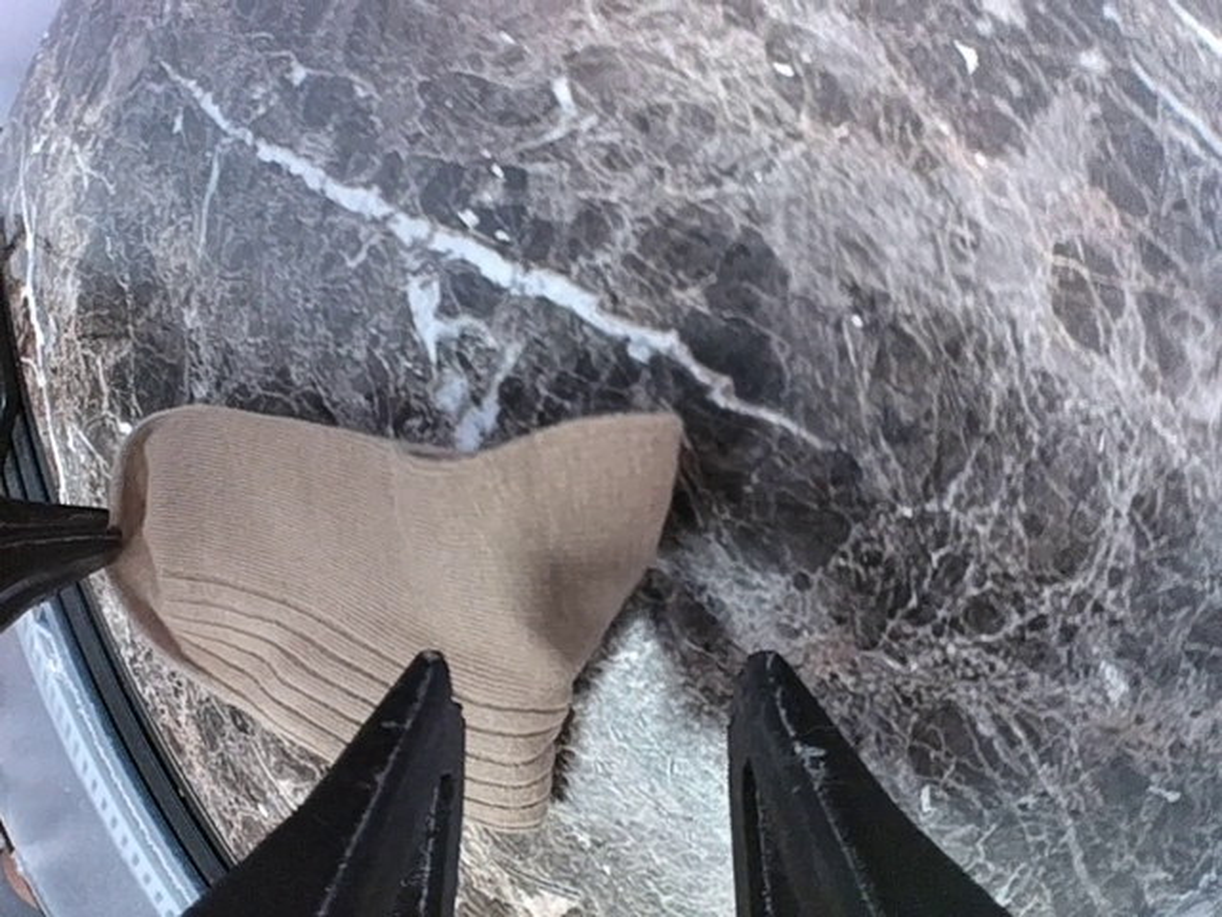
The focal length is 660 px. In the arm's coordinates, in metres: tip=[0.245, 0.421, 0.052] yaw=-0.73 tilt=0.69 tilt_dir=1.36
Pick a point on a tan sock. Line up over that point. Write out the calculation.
Tan sock: pixel (302, 554)
Spot straight below the gripper: (683, 620)
Gap right in the picture ≈ -0.082 m
Gap up in the picture ≈ 0.007 m
Picture right, in the arm's axes = (cos(yaw), sin(yaw)) = (cos(-0.73), sin(-0.73)) = (0.745, -0.667)
Picture up, in the arm's axes = (-sin(yaw), cos(yaw)) = (0.667, 0.745)
Move = gap right × picture right + gap up × picture up = -0.082 × (0.745, -0.667) + 0.007 × (0.667, 0.745) = (-0.056, 0.060) m
New position = tip + move = (0.245, 0.421) + (-0.056, 0.060) = (0.189, 0.481) m
Length of the move = √((-0.056)² + 0.060²) = 0.082 m
Lined up to begin with (within 0.02 m)? 0.082 ≥ 0.02, so no
